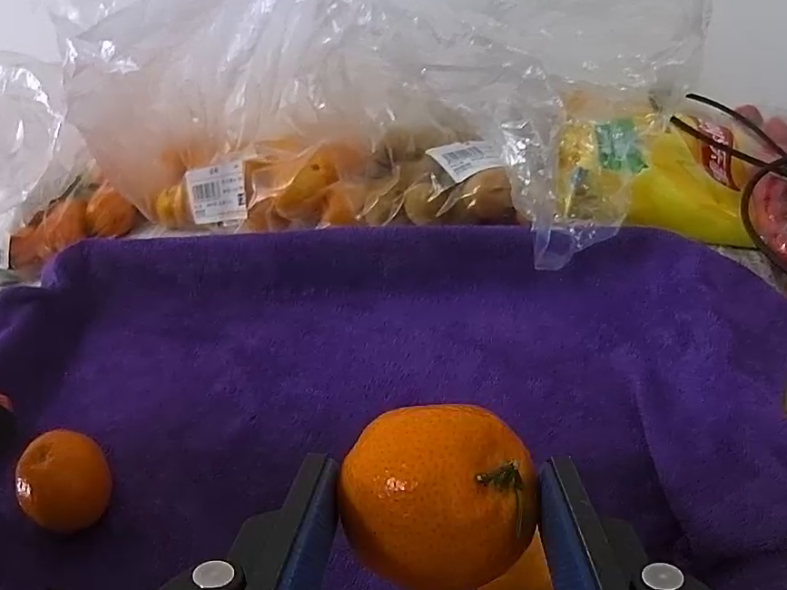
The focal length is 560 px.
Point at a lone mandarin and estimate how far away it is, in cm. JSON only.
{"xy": [63, 480], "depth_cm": 16.5}
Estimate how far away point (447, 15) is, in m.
0.214
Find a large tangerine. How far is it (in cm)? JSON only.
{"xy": [437, 499], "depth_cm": 9.3}
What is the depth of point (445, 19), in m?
0.215
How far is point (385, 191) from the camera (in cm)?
30.9
